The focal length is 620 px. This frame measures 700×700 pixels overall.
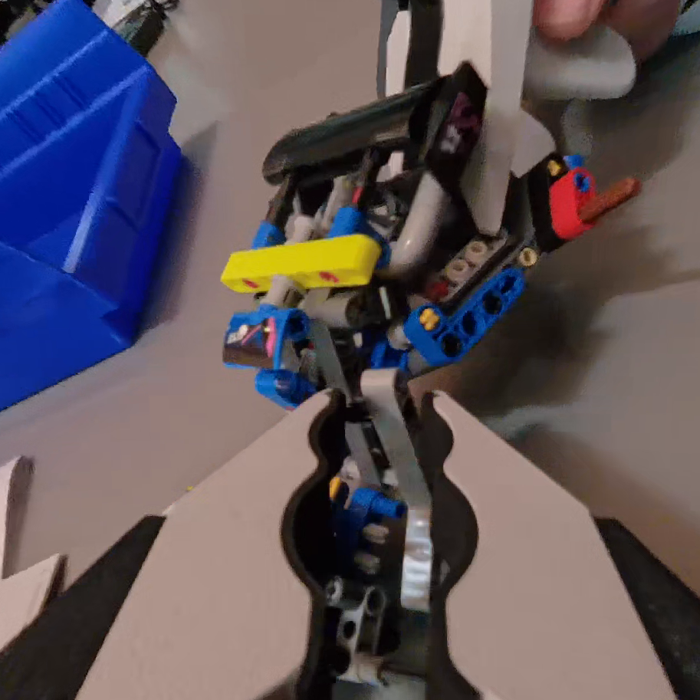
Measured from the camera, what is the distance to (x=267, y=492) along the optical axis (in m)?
0.099

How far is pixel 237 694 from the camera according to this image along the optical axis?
63mm

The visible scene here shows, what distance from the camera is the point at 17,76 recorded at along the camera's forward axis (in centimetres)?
45.4

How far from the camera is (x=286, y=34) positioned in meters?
0.510

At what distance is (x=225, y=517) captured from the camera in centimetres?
9.3

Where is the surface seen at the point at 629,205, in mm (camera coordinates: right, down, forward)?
(96, -45, 218)

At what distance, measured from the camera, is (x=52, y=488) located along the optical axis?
1.003ft

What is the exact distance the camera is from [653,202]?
0.699ft

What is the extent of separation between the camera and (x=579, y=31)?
0.182 meters

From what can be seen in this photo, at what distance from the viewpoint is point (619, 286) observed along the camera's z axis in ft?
0.651
